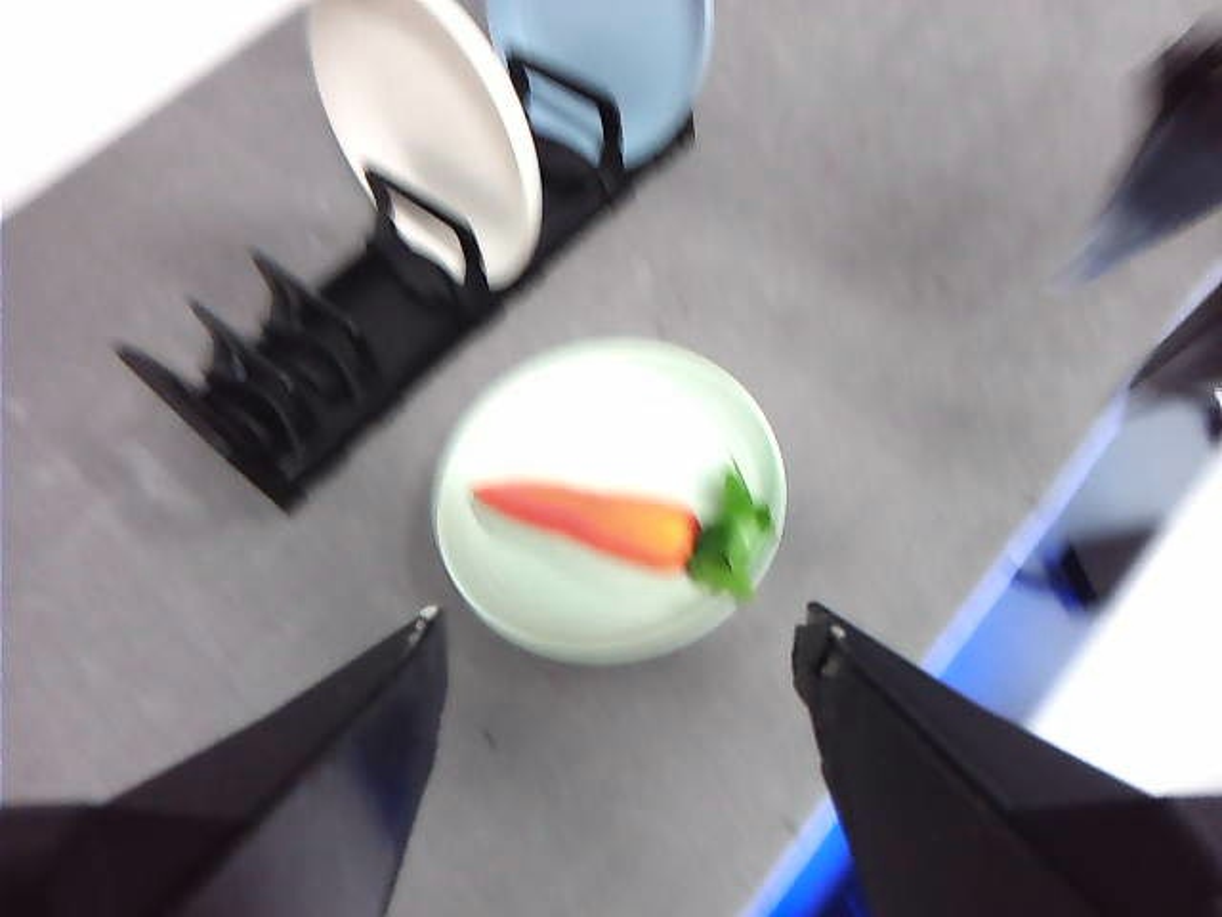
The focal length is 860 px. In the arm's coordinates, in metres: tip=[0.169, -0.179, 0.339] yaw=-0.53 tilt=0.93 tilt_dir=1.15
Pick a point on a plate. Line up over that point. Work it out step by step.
Plate: at (608, 415)
Where the gripper would land: (729, 892)
Gap right in the picture ≈ -0.057 m
Gap up in the picture ≈ 0.267 m
Picture right, in the arm's axes = (cos(yaw), sin(yaw)) = (cos(-0.53), sin(-0.53)) = (0.863, -0.506)
Picture up, in the arm's axes = (-sin(yaw), cos(yaw)) = (0.506, 0.863)
Move = gap right · picture right + gap up · picture up = -0.057 · (0.863, -0.506) + 0.267 · (0.506, 0.863) = (0.086, 0.259) m
New position = tip + move = (0.169, -0.179) + (0.086, 0.259) = (0.255, 0.080) m
Length of the move = √(0.086² + 0.259²) = 0.273 m
Lined up before the move (within 0.02 m)? 0.273 ≥ 0.02, so no
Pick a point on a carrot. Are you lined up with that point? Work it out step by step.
Carrot: at (652, 533)
Where the gripper would land: (729, 892)
Gap right in the picture ≈ -0.029 m
Gap up in the picture ≈ 0.174 m
Picture right, in the arm's axes = (cos(yaw), sin(yaw)) = (cos(-0.53), sin(-0.53)) = (0.863, -0.506)
Picture up, in the arm's axes = (-sin(yaw), cos(yaw)) = (0.506, 0.863)
Move = gap right · picture right + gap up · picture up = -0.029 · (0.863, -0.506) + 0.174 · (0.506, 0.863) = (0.063, 0.165) m
New position = tip + move = (0.169, -0.179) + (0.063, 0.165) = (0.232, -0.014) m
Length of the move = √(0.063² + 0.165²) = 0.177 m
Lined up (within 0.02 m)? 0.177 ≥ 0.02, so no
